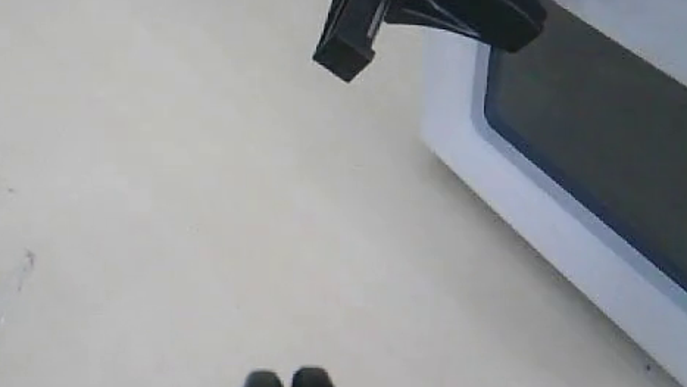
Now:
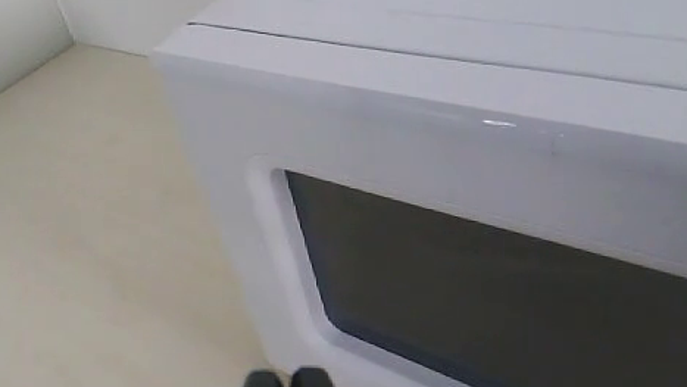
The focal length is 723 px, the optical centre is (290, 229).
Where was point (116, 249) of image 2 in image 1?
[297, 13]
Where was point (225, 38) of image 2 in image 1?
out of view
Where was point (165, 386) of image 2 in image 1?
[325, 133]
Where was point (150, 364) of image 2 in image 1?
[315, 114]
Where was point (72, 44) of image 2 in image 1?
out of view
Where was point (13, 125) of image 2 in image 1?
out of view
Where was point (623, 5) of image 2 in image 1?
out of view
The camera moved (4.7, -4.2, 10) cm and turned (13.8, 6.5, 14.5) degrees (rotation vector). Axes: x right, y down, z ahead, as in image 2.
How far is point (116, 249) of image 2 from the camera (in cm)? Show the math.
In image 1: (297, 13)
Lens distortion: small
With the camera's turn undone = (297, 13) rotated by (-13.8, -6.5, -14.5) degrees = (185, 206)
Parallax in x = 185 − 116 = 69 px
Pixels from centre = 185 − 290 = -105 px
Depth = (focal length × move right − pixels from centre × move ahead) ÷ parallax = (723 × 4.7 − (-105) × 10) ÷ 69 = (3398.1 − (-1050)) ÷ 69 = 4448.1 ÷ 69 = 64.5 cm
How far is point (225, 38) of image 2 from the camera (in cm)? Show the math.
In image 1: out of view, so can't triangulate
Depth ≈ 32.2 cm
